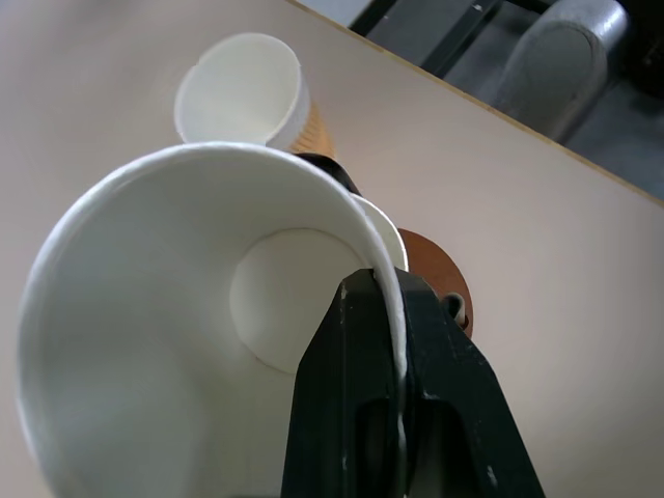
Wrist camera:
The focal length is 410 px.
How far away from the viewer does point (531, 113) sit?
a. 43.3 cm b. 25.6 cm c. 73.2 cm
a
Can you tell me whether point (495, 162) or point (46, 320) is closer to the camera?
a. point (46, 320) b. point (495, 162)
a
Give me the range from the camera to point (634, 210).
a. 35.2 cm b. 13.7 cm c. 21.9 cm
c
